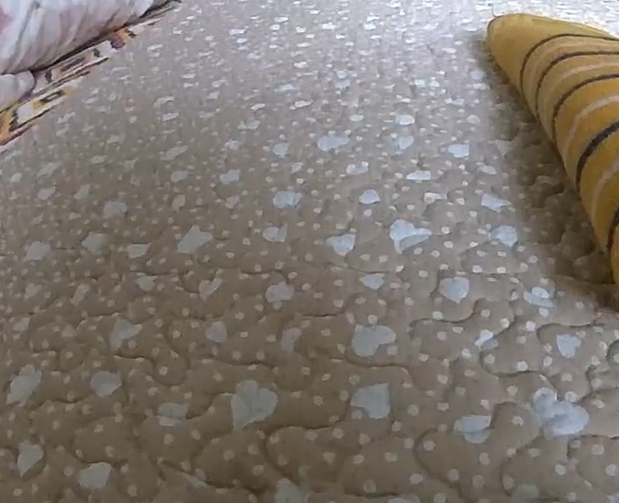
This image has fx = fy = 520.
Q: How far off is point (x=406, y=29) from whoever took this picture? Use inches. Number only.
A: 18.8
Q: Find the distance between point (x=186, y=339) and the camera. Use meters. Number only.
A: 0.193
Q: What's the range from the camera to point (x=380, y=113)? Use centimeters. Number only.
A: 32.2
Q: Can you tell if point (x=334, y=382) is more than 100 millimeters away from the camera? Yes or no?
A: yes
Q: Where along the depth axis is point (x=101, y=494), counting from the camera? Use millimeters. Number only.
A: 142
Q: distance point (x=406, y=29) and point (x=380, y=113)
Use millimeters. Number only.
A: 209
